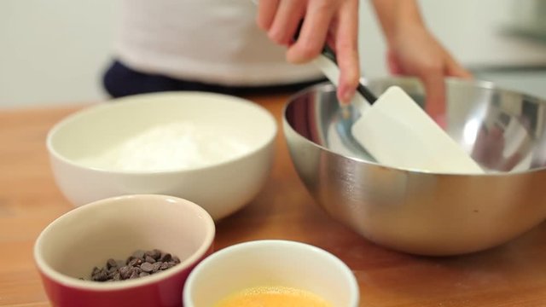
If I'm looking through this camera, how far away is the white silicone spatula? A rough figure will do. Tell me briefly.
764 millimeters from the camera.
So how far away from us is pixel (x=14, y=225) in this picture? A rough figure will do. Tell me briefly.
Pixel (x=14, y=225) sits about 762 millimeters away.
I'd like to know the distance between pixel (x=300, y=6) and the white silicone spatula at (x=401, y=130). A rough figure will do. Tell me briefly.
That's roughly 133 millimeters.
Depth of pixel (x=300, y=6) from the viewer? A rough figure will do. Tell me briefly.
About 780 millimeters.
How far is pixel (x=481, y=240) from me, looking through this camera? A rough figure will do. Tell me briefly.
Pixel (x=481, y=240) sits about 681 millimeters away.
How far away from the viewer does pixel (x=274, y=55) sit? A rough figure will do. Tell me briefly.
Maybe 1008 millimeters.
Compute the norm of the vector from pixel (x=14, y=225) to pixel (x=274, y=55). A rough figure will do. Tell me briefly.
Around 363 millimeters.
